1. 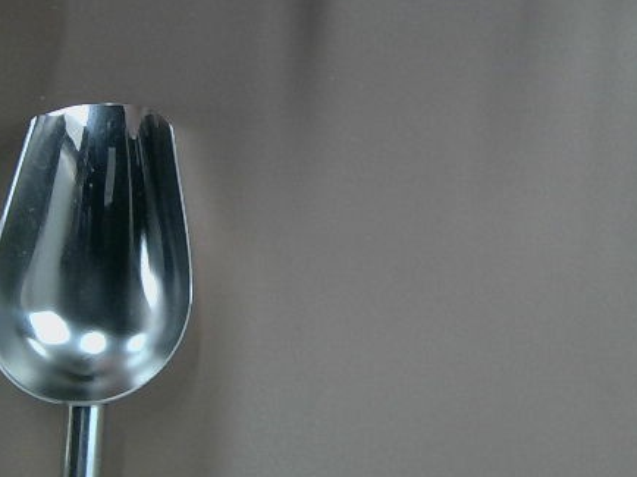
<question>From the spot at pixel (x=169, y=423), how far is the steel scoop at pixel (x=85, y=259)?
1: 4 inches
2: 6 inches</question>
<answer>1</answer>
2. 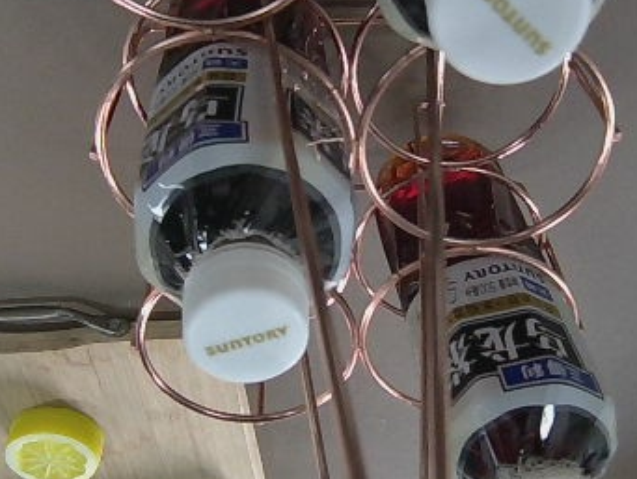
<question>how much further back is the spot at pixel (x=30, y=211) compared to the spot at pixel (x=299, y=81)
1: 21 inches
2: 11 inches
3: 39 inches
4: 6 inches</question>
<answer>4</answer>
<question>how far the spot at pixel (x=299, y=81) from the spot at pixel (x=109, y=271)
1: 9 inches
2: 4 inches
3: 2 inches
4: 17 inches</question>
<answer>1</answer>
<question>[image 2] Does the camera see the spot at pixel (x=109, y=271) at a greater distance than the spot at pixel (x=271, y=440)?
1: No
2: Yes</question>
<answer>1</answer>
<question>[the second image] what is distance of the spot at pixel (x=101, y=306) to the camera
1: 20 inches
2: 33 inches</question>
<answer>1</answer>
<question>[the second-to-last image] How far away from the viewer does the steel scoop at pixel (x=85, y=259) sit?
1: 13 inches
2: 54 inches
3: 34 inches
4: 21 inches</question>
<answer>1</answer>
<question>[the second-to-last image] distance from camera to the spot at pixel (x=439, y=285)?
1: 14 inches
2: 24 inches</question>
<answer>1</answer>
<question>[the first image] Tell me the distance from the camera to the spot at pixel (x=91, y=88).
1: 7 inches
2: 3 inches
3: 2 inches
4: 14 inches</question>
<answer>4</answer>
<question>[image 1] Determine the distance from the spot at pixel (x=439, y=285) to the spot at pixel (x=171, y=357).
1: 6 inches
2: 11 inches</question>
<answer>1</answer>
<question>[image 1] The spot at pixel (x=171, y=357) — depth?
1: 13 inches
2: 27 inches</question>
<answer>1</answer>
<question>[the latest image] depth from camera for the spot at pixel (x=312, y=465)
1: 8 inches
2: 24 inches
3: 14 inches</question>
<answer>2</answer>
